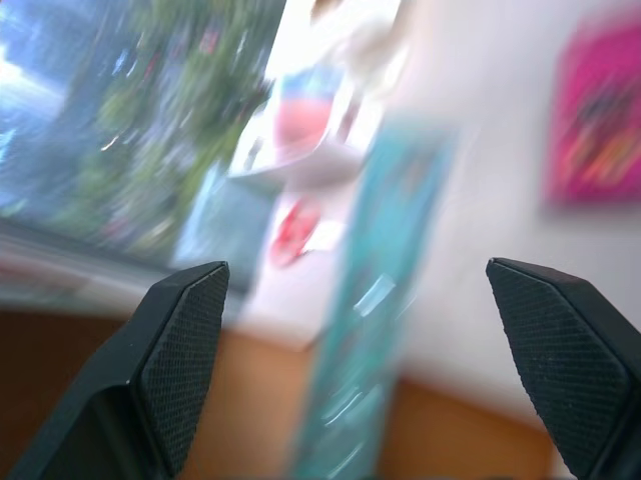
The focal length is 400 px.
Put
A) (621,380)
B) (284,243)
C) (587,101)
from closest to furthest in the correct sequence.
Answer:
(621,380) < (587,101) < (284,243)

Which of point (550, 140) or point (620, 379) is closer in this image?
point (620, 379)

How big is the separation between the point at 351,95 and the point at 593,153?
0.872 feet

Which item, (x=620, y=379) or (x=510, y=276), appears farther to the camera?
(x=510, y=276)

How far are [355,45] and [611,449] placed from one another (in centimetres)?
56.9

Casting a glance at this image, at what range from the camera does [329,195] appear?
0.532 meters

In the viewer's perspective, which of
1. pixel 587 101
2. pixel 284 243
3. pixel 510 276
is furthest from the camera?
pixel 284 243

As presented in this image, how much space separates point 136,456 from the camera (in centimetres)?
6.3

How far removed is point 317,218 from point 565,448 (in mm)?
476

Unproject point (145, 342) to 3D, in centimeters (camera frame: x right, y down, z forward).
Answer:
(-2.9, 1.7, 6.5)

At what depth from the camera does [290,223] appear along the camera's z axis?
58.5 cm

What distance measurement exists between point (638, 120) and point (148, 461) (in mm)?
336

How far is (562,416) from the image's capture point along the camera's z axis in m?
0.073

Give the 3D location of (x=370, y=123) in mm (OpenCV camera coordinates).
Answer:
(62, -147, 492)

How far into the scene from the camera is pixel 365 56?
0.558 m

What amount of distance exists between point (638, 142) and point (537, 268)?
246 mm

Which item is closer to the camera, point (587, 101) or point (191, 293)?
point (191, 293)

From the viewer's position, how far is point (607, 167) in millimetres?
274

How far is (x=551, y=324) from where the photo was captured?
3.03 inches

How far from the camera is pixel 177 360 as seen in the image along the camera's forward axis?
0.070 meters

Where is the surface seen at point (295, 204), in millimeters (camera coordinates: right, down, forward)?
(-36, -55, 589)

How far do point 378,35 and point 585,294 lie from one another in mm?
546

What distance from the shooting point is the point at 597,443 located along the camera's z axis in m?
0.064
